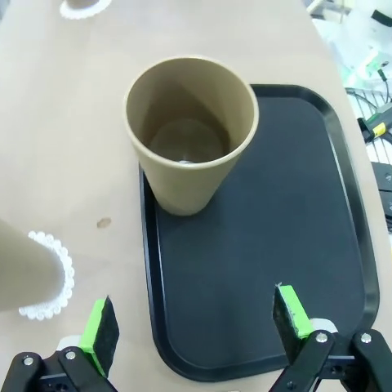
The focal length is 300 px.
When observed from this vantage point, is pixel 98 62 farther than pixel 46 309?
Yes

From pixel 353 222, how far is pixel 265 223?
0.12 meters

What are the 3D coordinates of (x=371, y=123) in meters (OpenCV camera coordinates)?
(0.357, -0.150, 0.516)

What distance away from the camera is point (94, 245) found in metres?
0.30

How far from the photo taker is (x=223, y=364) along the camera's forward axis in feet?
0.90

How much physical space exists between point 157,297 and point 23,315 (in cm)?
15.7

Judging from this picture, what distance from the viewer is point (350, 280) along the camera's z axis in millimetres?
309

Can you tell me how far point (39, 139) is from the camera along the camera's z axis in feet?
1.11

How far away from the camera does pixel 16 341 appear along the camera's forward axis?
0.857 feet

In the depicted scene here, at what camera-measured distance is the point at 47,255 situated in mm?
262

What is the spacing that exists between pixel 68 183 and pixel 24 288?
0.16 m

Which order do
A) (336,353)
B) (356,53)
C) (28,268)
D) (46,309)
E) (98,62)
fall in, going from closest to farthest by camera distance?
(336,353), (28,268), (46,309), (98,62), (356,53)

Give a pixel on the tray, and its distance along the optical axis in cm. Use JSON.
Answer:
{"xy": [267, 246], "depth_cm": 31.6}

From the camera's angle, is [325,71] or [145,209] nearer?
[145,209]

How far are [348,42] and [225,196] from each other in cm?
52.8

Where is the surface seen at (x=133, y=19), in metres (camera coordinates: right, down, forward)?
(-0.101, -0.285, 0.412)

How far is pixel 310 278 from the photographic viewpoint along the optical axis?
30.8 centimetres

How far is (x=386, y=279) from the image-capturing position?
314mm
